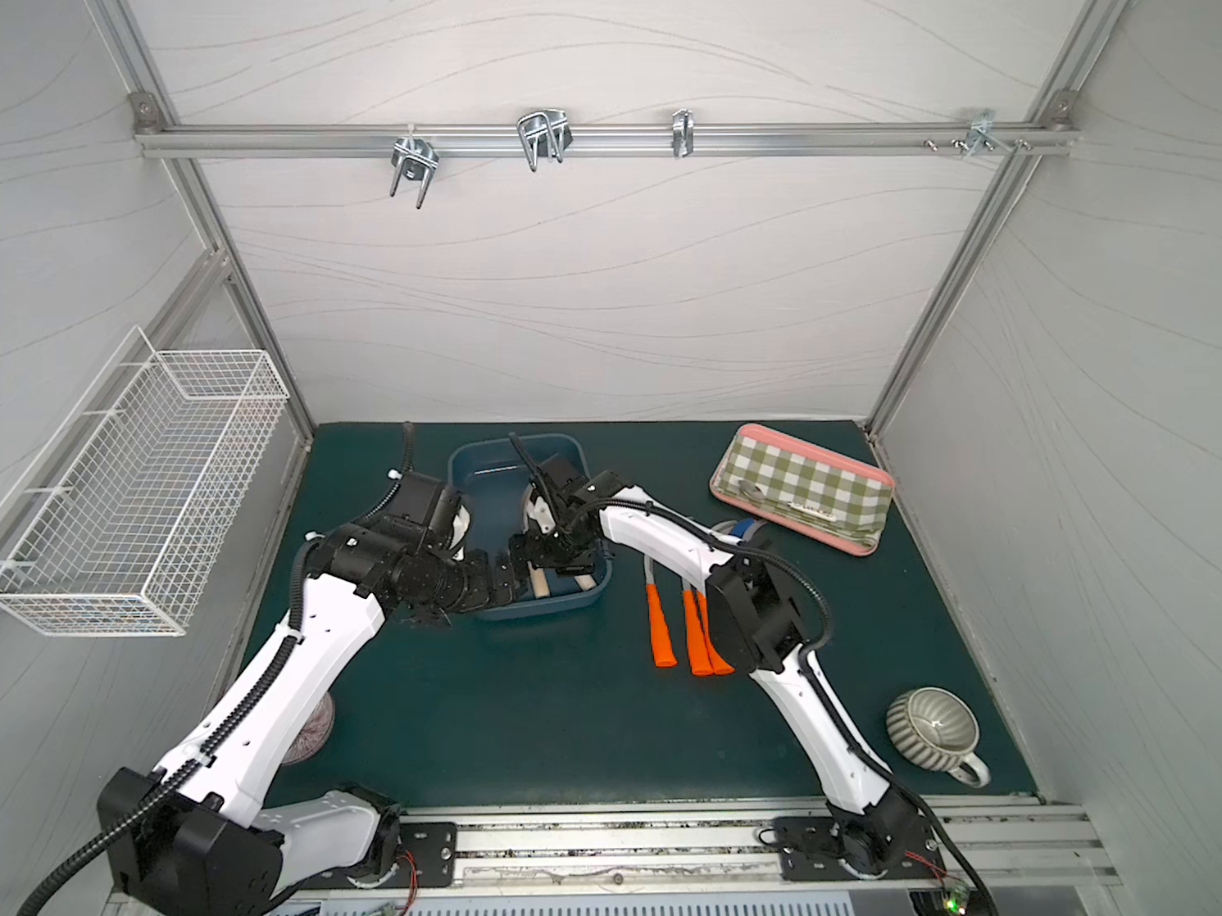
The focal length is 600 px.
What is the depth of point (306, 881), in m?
0.73
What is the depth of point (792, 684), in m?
0.64
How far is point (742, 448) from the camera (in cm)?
118.2
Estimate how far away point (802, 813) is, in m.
0.78
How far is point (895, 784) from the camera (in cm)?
66.6
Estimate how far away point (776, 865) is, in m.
0.75
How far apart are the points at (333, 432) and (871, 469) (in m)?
1.08
